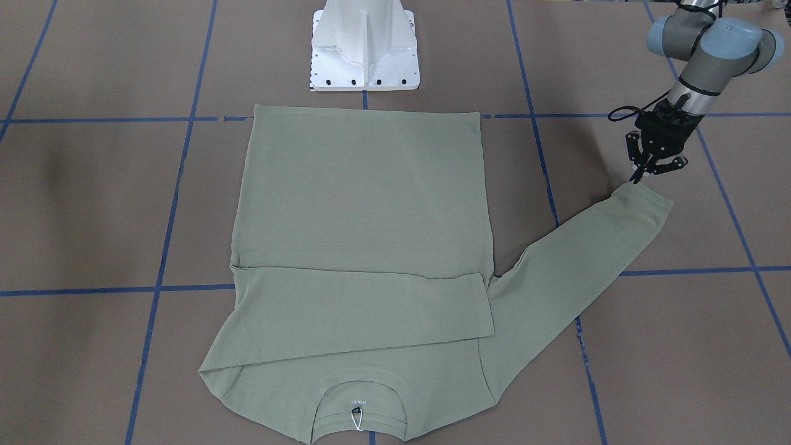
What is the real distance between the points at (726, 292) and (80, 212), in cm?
131.7
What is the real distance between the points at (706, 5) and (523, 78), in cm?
37.8
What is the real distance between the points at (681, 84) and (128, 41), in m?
1.239
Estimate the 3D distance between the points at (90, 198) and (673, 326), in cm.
119.5
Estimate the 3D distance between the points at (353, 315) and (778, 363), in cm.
80.6
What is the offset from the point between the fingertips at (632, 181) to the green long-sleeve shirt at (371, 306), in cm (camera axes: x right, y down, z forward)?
-56.4, 25.1, -12.5
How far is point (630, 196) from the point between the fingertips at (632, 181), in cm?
3.4
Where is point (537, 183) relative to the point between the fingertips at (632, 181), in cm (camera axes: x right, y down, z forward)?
-20.3, 0.4, 1.1
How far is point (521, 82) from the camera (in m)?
1.066
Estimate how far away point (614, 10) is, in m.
1.194
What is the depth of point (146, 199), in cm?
88.6
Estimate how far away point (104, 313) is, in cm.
78.4
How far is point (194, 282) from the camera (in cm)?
81.8
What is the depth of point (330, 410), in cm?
72.7
